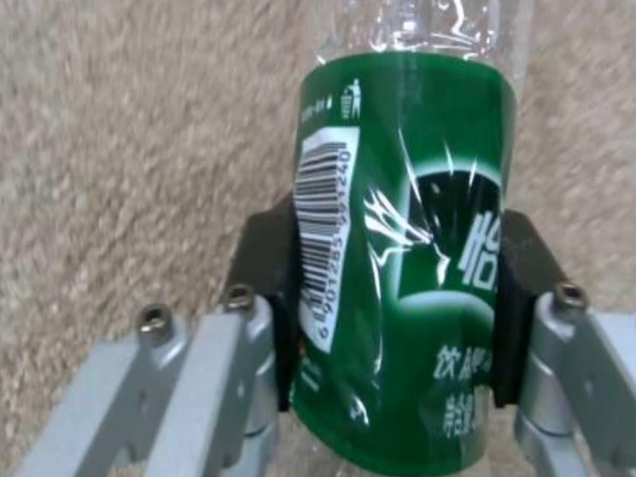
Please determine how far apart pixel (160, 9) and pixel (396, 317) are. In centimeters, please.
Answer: 11.6 centimeters
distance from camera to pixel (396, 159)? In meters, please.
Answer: 0.091 meters
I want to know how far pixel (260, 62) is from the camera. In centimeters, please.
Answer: 15.1 centimeters
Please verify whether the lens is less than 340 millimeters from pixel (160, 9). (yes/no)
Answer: yes
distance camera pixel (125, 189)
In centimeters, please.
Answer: 13.9 centimeters
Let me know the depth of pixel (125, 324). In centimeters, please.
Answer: 13.7 centimeters
